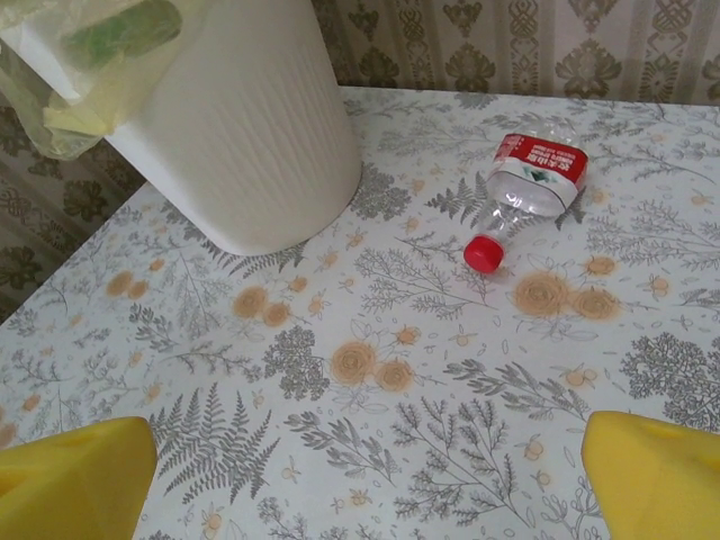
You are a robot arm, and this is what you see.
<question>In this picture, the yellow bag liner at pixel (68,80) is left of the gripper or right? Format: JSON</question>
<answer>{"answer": "left"}</answer>
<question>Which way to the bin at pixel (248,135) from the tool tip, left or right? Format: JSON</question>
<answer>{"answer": "left"}</answer>
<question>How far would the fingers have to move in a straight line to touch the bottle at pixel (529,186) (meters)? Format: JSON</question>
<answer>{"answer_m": 0.352}</answer>
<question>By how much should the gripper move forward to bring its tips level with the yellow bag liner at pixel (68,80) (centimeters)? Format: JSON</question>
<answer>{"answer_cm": 28.9}</answer>
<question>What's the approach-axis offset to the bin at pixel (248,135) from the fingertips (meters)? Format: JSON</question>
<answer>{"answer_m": 0.329}</answer>
